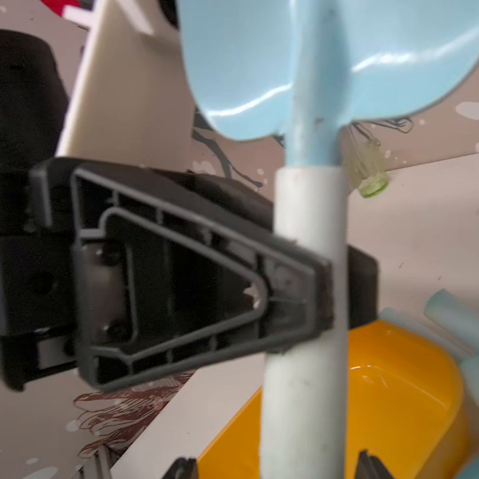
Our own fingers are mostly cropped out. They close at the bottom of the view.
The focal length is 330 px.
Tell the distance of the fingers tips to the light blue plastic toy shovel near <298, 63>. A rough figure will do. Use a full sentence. The separation between the fingertips and the light blue plastic toy shovel near <298, 63> measures 10 cm.
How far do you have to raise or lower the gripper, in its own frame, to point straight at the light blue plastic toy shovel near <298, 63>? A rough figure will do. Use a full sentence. The up/down offset of the light blue plastic toy shovel near <298, 63> from the tool axis, in the gripper's frame, is 10 cm up.
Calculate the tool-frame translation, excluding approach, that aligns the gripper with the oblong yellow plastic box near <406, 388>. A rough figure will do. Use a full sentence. The in-plane displacement from the gripper axis to the oblong yellow plastic box near <406, 388> amounts to 12 cm to the right and 13 cm down.
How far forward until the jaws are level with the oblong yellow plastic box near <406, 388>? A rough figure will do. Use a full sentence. Moving straight along its axis, the tool tip reaches the level of the oblong yellow plastic box near <406, 388> after 17 cm.
